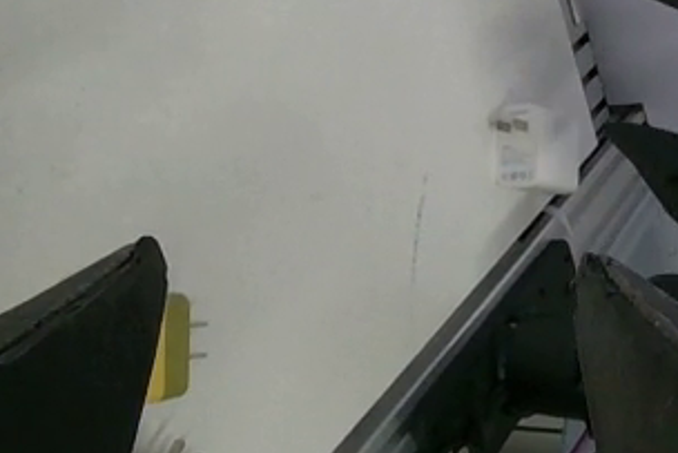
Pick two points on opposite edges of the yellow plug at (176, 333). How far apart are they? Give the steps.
Actual size: about 3.9 cm
Edge pixels: (166, 399), (183, 297)
Apparent size = sqrt((183 - 166)^2 + (399 - 297)^2) = 103 px
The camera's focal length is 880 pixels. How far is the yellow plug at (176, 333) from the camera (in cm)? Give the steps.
Depth = focal length * actual size / apparent size = 880 * 3.9 / 103 = 33.3 cm
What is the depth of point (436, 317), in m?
0.521
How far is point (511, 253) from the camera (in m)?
0.595
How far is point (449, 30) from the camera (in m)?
0.547
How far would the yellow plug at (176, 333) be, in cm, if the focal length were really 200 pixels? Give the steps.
Depth = focal length * actual size / apparent size = 200 * 3.9 / 103 = 7.6 cm
